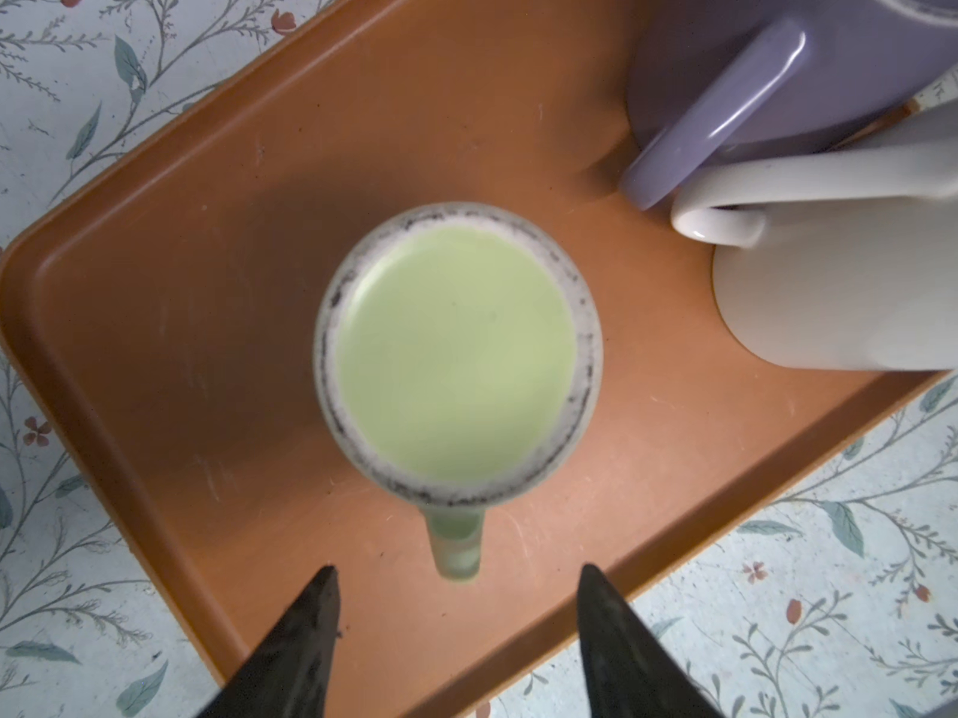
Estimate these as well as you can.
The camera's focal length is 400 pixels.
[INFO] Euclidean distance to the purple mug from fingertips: 0.153 metres.
